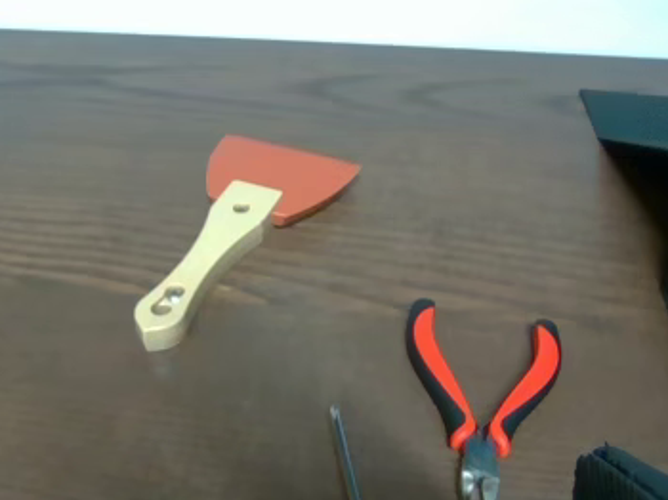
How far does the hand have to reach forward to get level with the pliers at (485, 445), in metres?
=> 0.123 metres
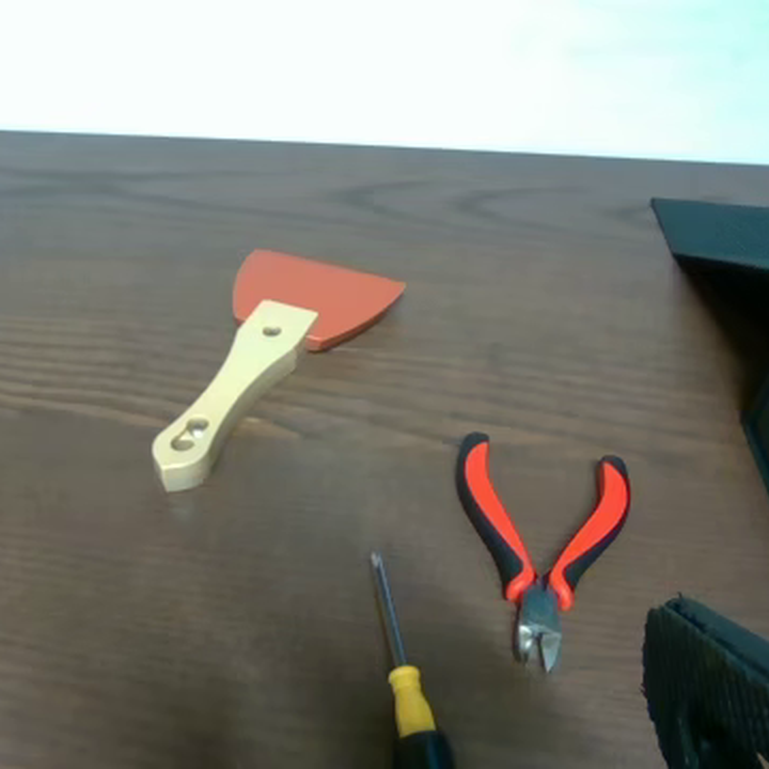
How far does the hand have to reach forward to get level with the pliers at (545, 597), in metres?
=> 0.123 metres
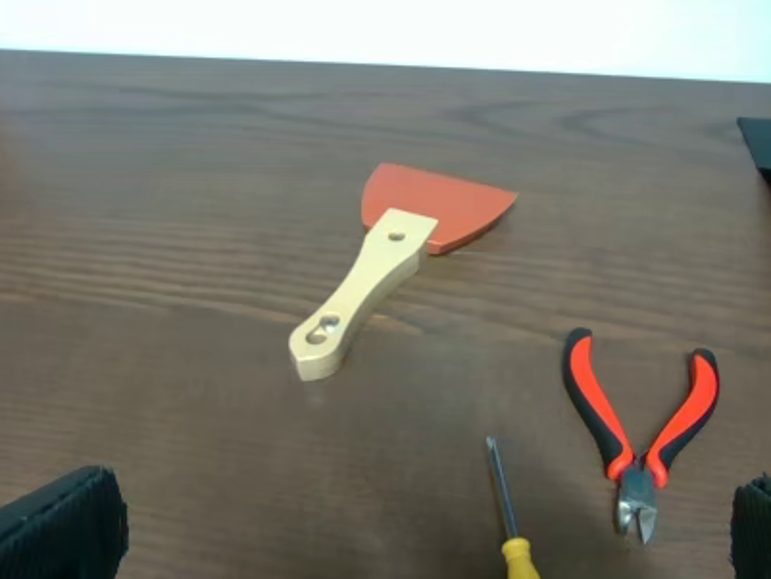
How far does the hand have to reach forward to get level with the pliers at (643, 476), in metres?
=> 0.123 metres
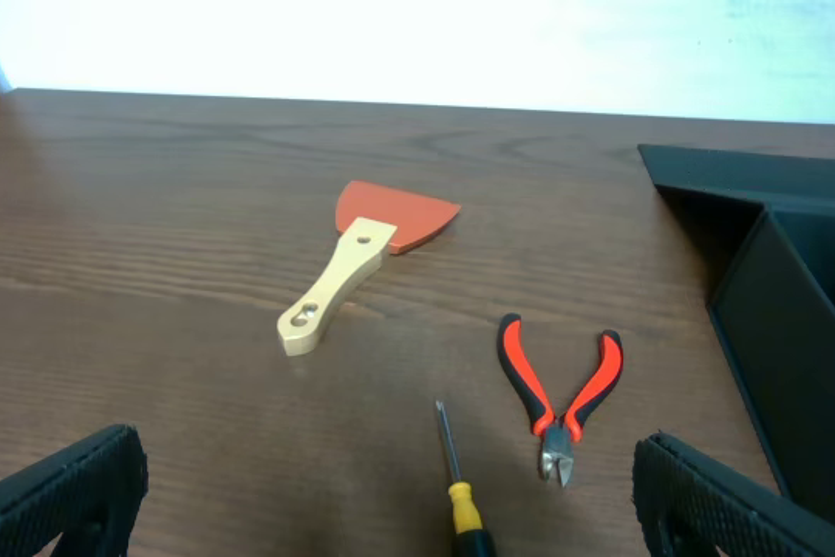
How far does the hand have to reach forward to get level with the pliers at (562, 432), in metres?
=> 0.123 metres
